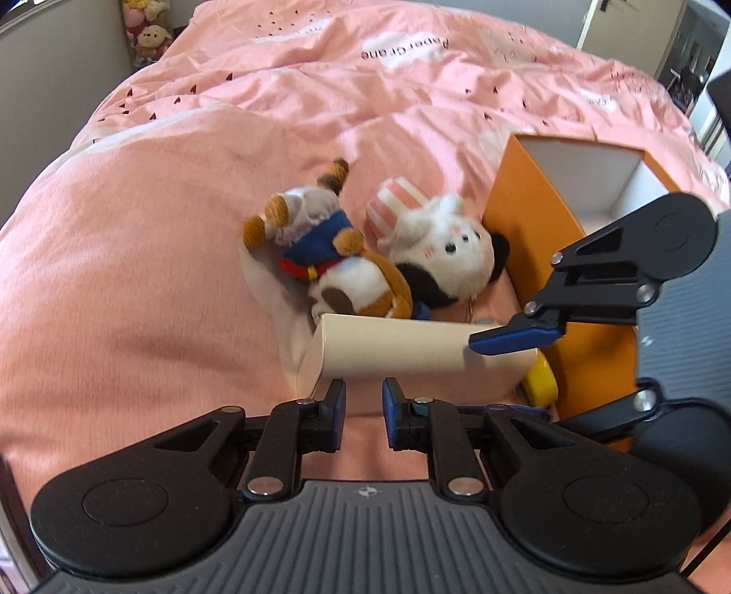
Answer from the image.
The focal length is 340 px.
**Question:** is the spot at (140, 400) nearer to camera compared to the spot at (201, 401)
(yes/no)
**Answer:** Yes.

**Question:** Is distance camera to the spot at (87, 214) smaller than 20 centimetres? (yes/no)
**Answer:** Yes.

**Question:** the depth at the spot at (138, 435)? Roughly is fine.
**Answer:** About 10 centimetres.

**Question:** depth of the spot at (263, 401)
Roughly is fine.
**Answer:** About 16 centimetres.

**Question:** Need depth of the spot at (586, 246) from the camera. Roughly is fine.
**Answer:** About 12 centimetres.

